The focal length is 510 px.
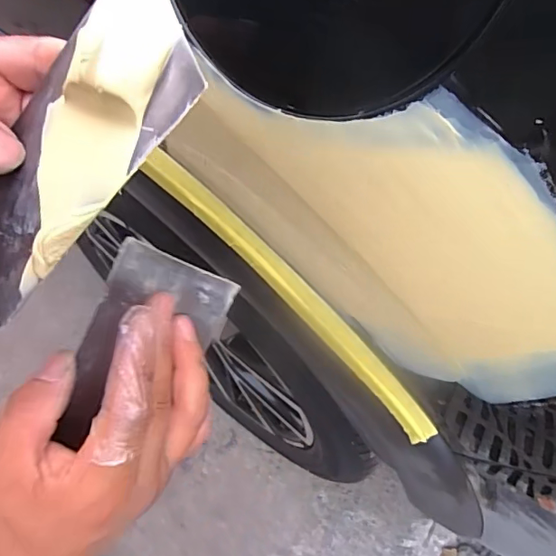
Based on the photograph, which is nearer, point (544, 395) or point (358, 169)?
point (358, 169)

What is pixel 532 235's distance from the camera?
0.21 m

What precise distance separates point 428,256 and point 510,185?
0.05 m

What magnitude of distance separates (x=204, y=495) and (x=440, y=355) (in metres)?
0.91

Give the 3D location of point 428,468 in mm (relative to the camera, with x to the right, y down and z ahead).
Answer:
(126, 160, 426)

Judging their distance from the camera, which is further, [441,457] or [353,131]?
[441,457]

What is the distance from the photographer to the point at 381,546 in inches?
39.45

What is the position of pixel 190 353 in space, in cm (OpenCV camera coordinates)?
(-4.5, 3.9, 27.1)

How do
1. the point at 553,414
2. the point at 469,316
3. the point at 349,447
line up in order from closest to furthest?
the point at 469,316, the point at 553,414, the point at 349,447

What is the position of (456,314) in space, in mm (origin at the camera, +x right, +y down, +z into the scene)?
(92, 18, 256)

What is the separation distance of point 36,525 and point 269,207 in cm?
19.1

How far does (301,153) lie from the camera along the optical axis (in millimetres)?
251

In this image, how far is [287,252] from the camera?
1.048ft

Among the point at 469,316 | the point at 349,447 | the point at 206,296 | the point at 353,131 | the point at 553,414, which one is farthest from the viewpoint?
the point at 349,447

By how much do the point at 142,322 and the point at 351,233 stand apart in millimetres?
112

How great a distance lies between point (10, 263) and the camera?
20.7 cm

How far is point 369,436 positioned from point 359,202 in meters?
0.26

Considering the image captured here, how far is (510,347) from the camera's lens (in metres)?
0.25

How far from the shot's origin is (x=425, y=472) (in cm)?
43.6

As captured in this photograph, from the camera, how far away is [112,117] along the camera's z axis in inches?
6.97

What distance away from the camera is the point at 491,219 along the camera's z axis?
215 millimetres

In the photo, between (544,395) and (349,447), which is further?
(349,447)

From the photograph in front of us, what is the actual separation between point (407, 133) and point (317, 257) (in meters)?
0.10
